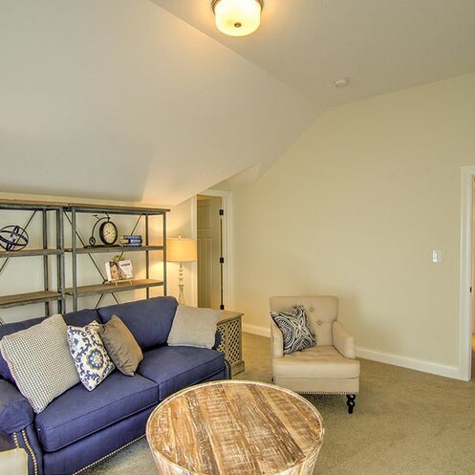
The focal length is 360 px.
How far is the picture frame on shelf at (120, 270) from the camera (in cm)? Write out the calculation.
Opposite edges: (105, 270), (133, 270)
Real size ~ 27.2 cm
Size in pixels = 133 - 105 = 28 px
Depth = focal length * real size / size in pixels = 360 * 27.2 / 28 = 349.7 cm
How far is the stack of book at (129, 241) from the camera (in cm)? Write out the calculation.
Opposite edges: (119, 240), (142, 240)
Real size ~ 24.0 cm
Size in pixels = 142 - 119 = 23 px
Depth = focal length * real size / size in pixels = 360 * 24.0 / 23 = 375.7 cm
